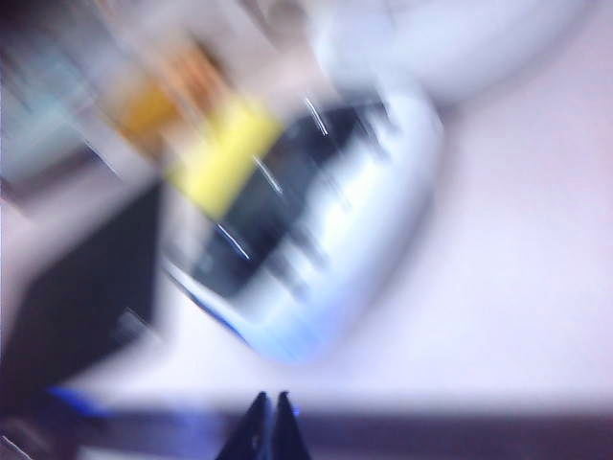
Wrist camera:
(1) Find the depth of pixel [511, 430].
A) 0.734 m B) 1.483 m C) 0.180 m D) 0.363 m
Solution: C) 0.180 m
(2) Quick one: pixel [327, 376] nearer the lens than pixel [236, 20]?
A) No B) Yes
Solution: B) Yes
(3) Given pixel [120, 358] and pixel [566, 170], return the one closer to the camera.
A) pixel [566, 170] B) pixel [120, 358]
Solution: A) pixel [566, 170]
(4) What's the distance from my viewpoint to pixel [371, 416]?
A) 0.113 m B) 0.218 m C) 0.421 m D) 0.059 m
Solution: B) 0.218 m
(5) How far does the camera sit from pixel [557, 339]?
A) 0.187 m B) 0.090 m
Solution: A) 0.187 m
